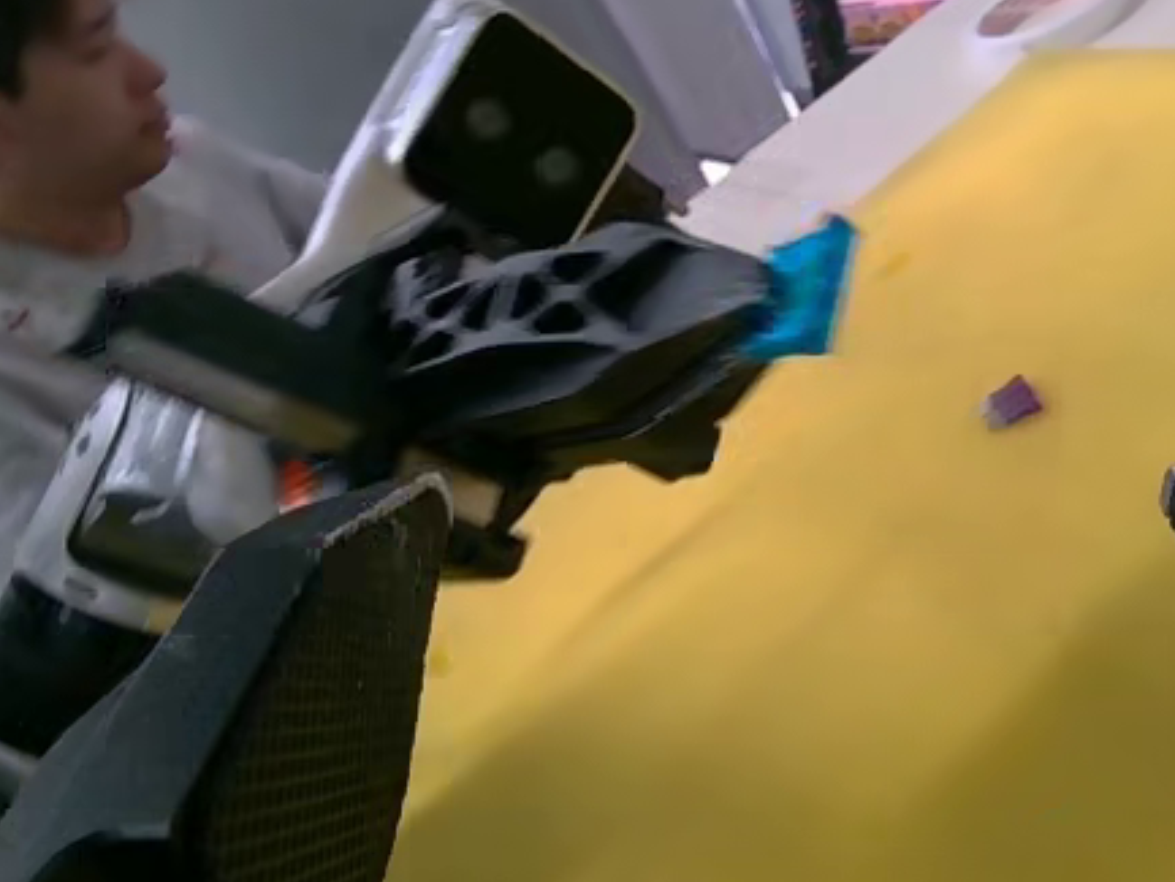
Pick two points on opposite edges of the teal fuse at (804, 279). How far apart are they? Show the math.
True size ≈ 1.5 cm
Endpoints: (783, 356), (818, 230)
Size in the image = sqrt((818 - 783)^2 + (356 - 230)^2) = 131 px
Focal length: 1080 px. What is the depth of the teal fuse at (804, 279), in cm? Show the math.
Depth = focal length * true size / size in the image = 1080 * 1.5 / 131 = 12.4 cm
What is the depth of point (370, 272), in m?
0.190
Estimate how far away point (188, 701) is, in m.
0.062
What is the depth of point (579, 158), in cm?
22.5
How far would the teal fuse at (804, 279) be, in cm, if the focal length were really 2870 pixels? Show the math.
Depth = focal length * true size / size in the image = 2870 * 1.5 / 131 = 32.9 cm
